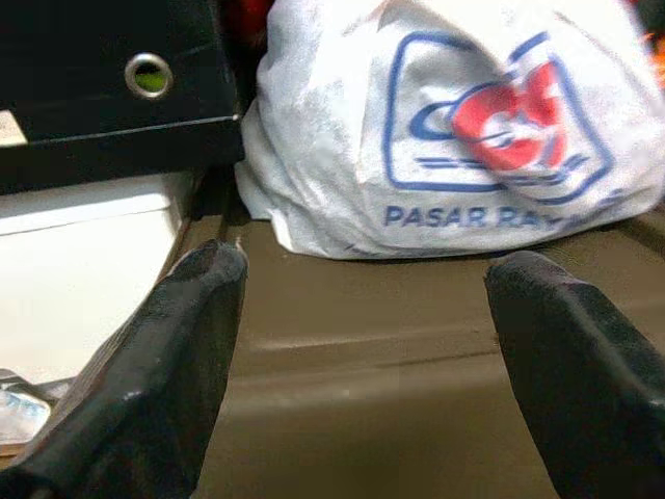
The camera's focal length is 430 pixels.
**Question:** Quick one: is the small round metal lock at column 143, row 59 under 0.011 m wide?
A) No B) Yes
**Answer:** A

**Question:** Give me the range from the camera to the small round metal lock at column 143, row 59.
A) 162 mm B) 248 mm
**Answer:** B

